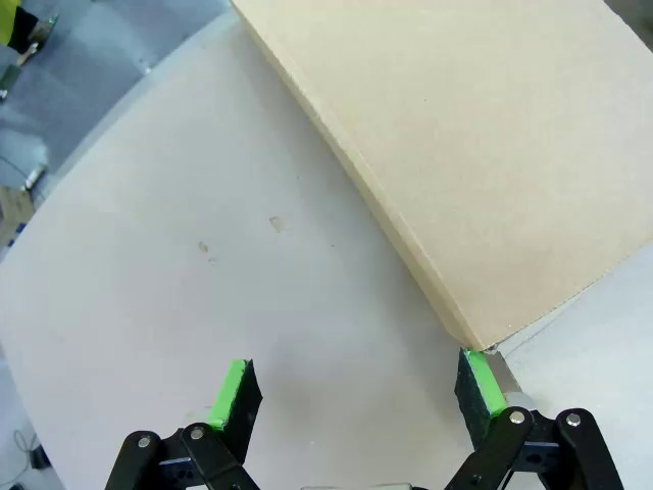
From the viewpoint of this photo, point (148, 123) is twenty-nine centimetres away.
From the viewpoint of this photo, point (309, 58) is fifteen centimetres away.
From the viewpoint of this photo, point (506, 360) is thirteen centimetres away.
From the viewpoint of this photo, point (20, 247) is thirty-one centimetres away.
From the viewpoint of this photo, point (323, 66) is fifteen centimetres away.
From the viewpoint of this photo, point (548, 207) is twelve centimetres away.
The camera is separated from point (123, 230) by twenty-eight centimetres.
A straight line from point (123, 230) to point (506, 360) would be twenty-nine centimetres long.
